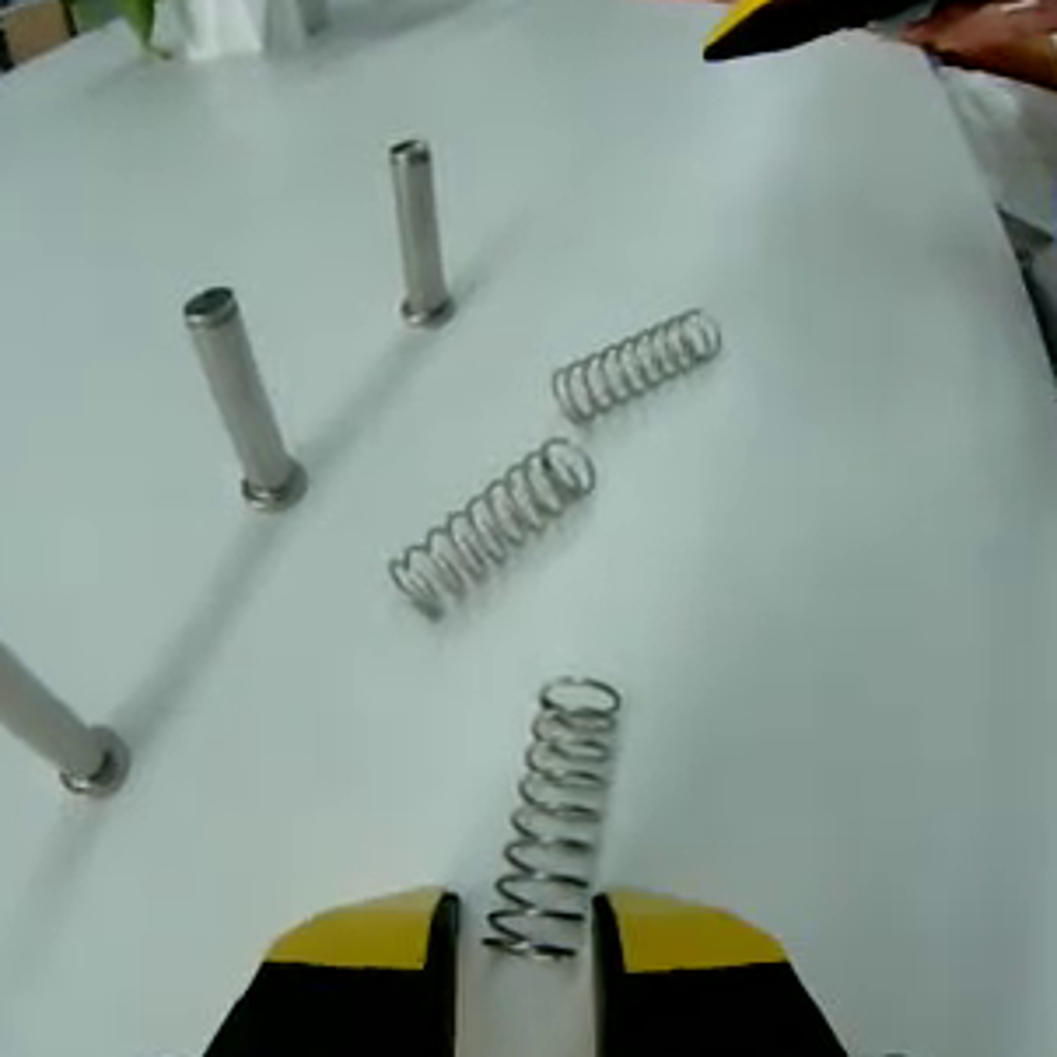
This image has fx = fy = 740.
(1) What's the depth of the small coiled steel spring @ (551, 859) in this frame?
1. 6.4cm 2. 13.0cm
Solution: 2
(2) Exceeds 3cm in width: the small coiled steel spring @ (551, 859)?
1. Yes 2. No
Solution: 2
